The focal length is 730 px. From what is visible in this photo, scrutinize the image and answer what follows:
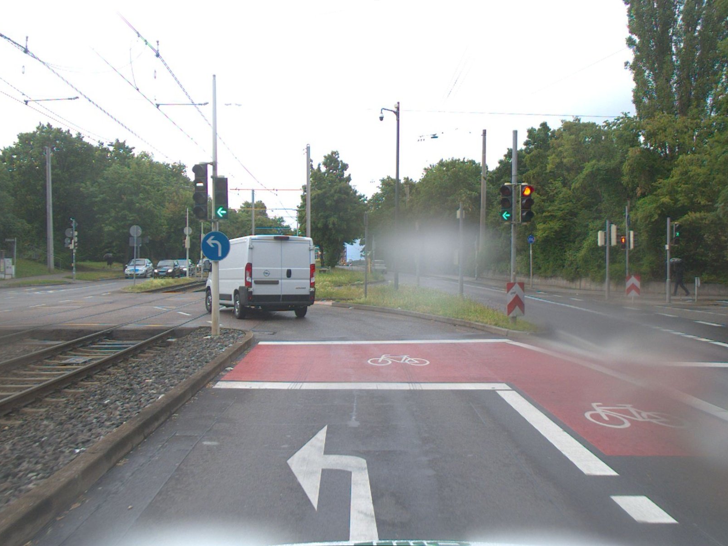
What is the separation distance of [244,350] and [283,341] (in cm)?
197

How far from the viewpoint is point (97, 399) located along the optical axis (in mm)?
8645

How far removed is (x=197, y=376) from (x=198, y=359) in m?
1.72

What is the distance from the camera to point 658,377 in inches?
401

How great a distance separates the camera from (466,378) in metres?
10.0

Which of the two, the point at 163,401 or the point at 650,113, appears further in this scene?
the point at 650,113

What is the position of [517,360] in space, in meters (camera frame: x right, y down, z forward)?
(2.46, 1.34, 11.76)

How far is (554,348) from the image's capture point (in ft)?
43.7

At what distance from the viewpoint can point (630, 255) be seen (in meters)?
39.8

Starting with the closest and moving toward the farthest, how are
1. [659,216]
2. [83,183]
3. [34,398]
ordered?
[34,398], [659,216], [83,183]

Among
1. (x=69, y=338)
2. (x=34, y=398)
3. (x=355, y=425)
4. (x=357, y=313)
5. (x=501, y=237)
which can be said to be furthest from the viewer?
(x=501, y=237)

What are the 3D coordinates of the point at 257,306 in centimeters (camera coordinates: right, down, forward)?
(-285, 87, 1977)

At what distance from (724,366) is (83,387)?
9.52 meters

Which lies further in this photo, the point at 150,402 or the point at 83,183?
the point at 83,183

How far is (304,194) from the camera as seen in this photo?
73.0 metres

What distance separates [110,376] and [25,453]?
18.2 ft

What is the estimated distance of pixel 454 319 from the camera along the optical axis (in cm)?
1880

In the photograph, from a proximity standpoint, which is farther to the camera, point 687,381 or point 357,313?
point 357,313

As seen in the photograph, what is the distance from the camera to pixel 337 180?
7211cm

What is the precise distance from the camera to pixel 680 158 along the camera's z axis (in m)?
36.1

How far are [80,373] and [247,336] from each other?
4189 millimetres

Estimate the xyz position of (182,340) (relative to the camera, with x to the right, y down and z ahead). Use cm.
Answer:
(-397, 139, 1611)

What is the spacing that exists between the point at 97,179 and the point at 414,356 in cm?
6481
